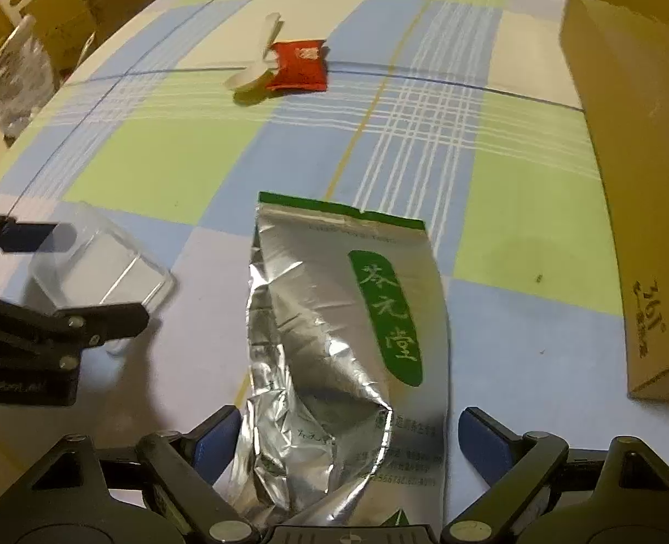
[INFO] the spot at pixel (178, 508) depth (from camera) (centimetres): 6.1
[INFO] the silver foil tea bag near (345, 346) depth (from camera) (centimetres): 11.6
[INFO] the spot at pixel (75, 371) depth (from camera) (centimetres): 12.3
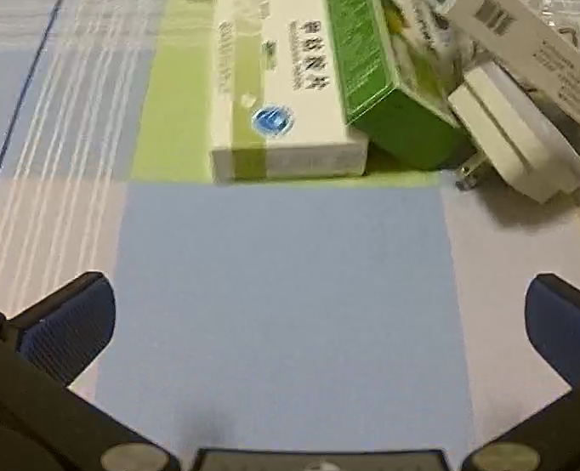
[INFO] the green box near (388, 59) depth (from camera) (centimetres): 26.3
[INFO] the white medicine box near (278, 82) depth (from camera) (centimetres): 29.8
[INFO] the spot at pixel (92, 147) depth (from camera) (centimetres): 30.9
